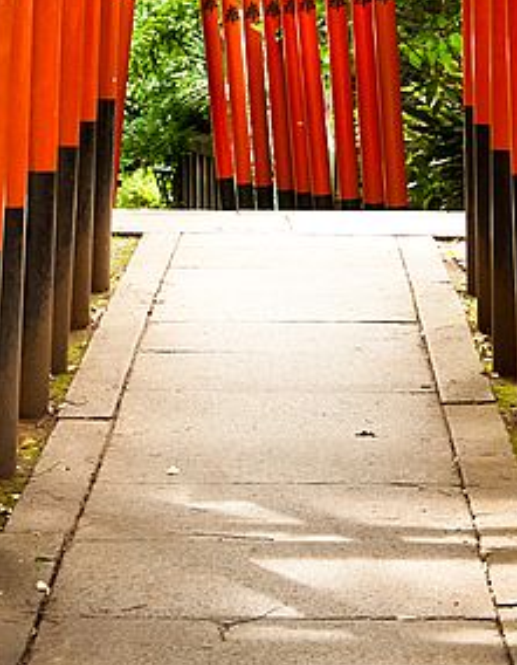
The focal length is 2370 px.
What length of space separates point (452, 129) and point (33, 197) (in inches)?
429

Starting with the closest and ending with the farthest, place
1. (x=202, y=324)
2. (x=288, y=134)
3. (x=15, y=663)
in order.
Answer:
1. (x=15, y=663)
2. (x=202, y=324)
3. (x=288, y=134)

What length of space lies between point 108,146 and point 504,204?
2.96 m

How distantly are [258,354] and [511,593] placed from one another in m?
3.74

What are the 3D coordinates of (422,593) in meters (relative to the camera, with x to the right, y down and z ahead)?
(0.49, 0.78, 7.13)

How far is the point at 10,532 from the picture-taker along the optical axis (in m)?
7.74

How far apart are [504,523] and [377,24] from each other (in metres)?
11.1

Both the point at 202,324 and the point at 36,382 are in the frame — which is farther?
the point at 202,324

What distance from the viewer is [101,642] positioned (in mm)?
6617

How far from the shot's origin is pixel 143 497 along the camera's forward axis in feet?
27.1

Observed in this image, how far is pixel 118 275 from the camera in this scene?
12908 millimetres

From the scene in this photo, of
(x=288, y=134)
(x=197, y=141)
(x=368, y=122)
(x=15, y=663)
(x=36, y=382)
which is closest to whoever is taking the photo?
(x=15, y=663)

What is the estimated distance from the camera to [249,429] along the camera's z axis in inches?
366

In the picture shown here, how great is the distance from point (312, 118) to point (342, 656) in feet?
52.5

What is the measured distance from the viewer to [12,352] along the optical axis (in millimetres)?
8715

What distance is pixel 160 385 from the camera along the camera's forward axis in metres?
10.1

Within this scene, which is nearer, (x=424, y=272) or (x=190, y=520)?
(x=190, y=520)

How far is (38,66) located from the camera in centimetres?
972

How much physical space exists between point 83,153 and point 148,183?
19.3 m

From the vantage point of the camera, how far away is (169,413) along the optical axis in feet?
31.4

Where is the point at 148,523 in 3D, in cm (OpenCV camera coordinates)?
(-36, 63, 792)

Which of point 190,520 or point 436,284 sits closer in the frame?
point 190,520

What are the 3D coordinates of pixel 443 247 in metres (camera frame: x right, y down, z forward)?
(1.09, -0.50, 13.89)
